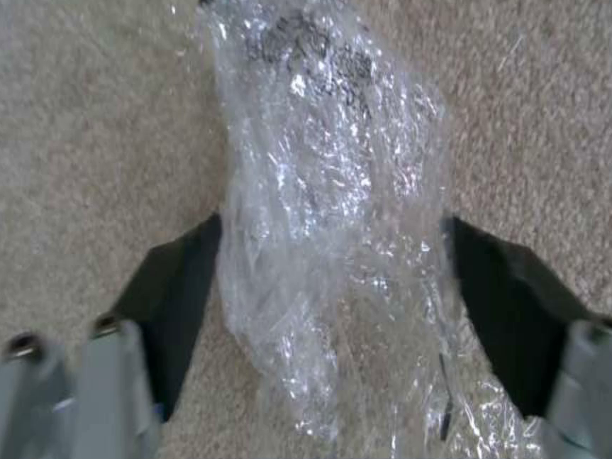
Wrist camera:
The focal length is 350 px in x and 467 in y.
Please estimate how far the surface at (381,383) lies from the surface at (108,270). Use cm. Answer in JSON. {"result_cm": 12.1}
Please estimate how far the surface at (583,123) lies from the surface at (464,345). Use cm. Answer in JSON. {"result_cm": 7.7}
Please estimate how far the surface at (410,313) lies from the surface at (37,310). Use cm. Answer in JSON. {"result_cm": 16.2}
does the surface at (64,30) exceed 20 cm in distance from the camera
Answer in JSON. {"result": false}
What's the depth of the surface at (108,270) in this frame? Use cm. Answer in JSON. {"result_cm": 14.7}
